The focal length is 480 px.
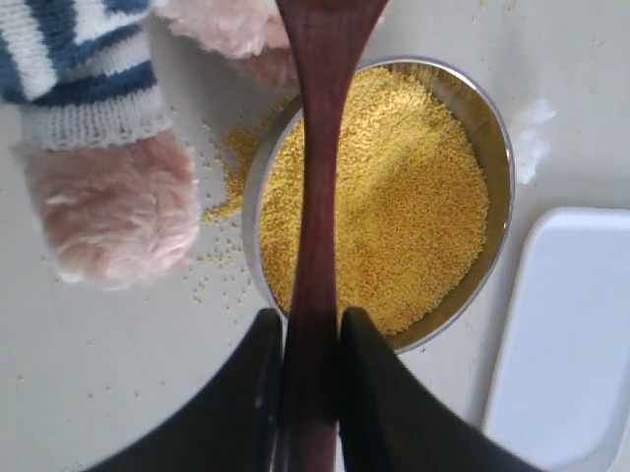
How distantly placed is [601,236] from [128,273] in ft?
1.246

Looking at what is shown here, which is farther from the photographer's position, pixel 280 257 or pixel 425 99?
pixel 425 99

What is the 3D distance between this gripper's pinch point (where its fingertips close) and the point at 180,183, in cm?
6.6

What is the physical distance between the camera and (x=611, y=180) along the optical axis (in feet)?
1.260

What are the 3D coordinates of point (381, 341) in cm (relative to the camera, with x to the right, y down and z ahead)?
(1.4, 2.6, 9.9)

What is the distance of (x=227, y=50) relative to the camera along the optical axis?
17.8 centimetres

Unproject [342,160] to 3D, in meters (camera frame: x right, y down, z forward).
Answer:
(0.014, -0.025, 0.225)

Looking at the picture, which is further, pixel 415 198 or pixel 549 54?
pixel 549 54

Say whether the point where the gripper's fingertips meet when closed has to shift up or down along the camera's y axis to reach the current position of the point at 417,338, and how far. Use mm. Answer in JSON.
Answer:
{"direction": "down", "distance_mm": 31}

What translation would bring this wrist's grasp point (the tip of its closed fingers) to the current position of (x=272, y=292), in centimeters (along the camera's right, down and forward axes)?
(-1.8, 0.3, 10.0)

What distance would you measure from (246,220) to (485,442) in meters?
0.150

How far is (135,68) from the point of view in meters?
0.148

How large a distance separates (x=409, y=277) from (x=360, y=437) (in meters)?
0.177

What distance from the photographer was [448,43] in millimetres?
287

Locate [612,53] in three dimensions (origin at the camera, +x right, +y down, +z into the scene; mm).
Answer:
(215, -116, 351)

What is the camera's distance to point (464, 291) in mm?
257

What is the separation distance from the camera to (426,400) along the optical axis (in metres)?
0.079

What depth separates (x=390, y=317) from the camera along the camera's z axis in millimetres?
249

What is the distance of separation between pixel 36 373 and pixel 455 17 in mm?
291

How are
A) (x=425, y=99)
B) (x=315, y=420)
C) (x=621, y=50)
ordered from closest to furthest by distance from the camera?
(x=315, y=420)
(x=425, y=99)
(x=621, y=50)

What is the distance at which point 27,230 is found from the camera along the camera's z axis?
0.709 feet

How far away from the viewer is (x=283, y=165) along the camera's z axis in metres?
0.205

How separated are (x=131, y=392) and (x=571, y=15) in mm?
356

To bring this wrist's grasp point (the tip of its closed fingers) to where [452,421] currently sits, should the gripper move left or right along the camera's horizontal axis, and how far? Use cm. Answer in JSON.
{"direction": "right", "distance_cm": 2.1}

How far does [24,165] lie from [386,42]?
196 mm

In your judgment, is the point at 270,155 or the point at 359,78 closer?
the point at 270,155

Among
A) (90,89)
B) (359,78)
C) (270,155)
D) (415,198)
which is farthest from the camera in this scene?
(415,198)
